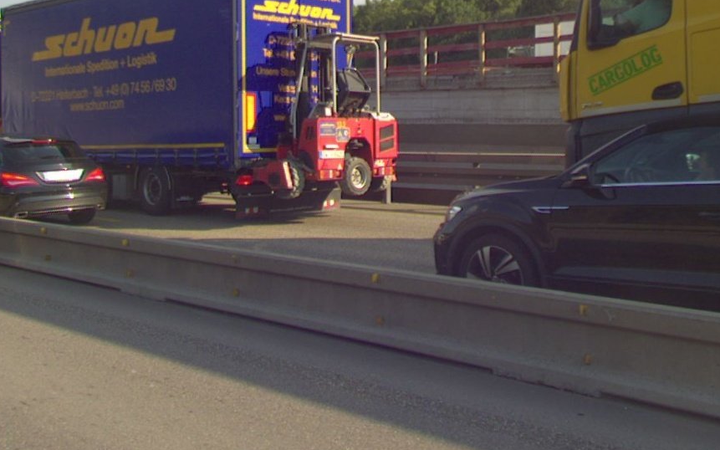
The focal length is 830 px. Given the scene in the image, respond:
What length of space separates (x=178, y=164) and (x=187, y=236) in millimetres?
1950

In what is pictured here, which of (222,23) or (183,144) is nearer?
(222,23)

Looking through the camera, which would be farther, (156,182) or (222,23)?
(156,182)

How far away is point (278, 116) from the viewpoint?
1287 centimetres

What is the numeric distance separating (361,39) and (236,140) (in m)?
2.37

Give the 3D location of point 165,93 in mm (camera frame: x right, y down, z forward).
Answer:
(-3195, -2098, 13486)

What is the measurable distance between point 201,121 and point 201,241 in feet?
8.21

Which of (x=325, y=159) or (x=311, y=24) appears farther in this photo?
(x=311, y=24)

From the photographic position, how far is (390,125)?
1288 cm

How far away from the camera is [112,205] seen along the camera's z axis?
481 inches

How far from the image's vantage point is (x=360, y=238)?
1106 cm

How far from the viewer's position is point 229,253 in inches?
391

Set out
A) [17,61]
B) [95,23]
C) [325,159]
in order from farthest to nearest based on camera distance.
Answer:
[17,61], [95,23], [325,159]

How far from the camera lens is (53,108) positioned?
52.5 ft

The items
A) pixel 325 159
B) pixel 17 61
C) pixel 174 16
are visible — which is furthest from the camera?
pixel 17 61

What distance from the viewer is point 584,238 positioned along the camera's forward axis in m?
5.55

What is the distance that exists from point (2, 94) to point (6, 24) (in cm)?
150

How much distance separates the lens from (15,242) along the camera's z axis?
9092 millimetres

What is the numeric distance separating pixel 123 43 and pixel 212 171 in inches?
115

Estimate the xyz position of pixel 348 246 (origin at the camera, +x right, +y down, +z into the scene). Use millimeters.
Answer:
(-153, 238, 10363)

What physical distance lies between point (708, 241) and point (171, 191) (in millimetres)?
10263

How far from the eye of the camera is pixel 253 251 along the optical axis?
10074mm

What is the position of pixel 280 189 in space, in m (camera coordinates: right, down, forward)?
(-1.14, -0.50, 11.91)
